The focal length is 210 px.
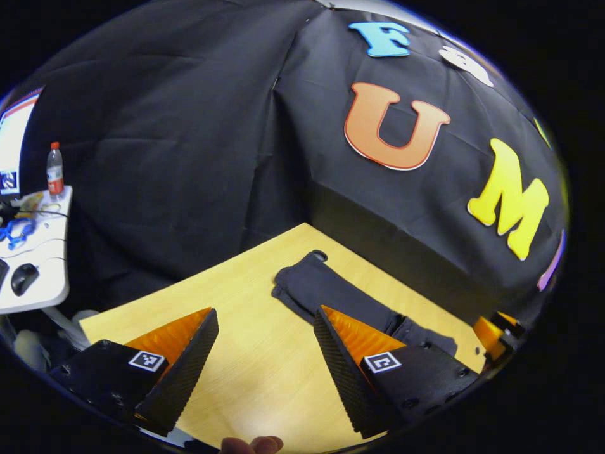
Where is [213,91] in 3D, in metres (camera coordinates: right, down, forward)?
(-0.257, -0.496, 0.463)

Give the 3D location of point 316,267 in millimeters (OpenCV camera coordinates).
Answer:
(39, 124, 534)

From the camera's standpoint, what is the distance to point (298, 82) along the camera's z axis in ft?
1.765

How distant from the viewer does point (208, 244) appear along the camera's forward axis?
0.782m

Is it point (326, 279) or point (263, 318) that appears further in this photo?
point (326, 279)

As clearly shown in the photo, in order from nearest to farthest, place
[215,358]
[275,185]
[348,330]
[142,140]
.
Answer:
[348,330] < [215,358] < [142,140] < [275,185]

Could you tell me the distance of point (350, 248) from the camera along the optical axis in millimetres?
714

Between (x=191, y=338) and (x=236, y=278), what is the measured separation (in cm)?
34.5

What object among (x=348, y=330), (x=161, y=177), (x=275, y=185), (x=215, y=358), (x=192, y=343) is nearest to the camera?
(x=192, y=343)

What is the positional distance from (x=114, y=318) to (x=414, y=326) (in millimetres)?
687

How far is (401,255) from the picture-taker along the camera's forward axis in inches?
23.44

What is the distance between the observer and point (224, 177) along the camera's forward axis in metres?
0.663

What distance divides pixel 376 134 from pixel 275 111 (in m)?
0.359

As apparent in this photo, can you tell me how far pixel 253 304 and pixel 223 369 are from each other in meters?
0.168

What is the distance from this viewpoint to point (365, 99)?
0.511 metres

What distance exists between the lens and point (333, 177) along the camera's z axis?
631 mm

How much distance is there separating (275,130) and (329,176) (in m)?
0.273

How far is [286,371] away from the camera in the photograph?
10.07 inches

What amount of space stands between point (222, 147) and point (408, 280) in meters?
0.814

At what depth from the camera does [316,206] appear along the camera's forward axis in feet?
2.352

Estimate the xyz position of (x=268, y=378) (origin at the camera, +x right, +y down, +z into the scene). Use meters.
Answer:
(-0.042, 0.273, 0.233)

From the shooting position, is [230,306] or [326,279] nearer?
[230,306]

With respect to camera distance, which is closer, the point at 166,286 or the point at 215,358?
the point at 215,358
